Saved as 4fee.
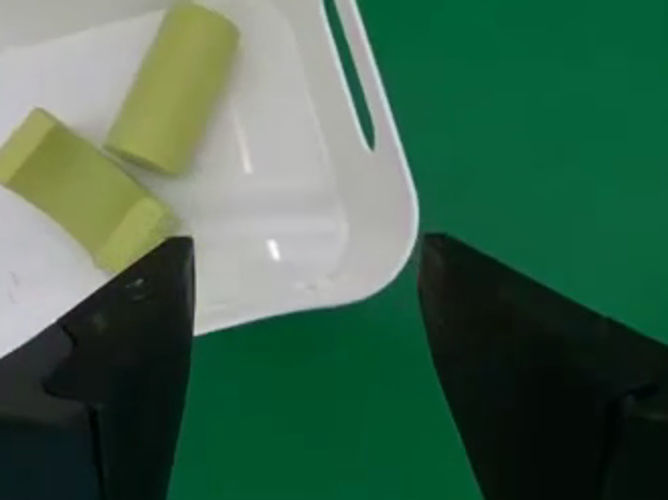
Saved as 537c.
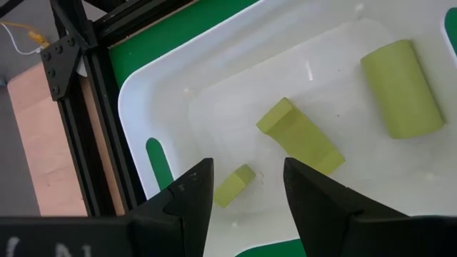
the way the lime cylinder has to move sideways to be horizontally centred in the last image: left.
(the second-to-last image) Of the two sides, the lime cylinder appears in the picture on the left.
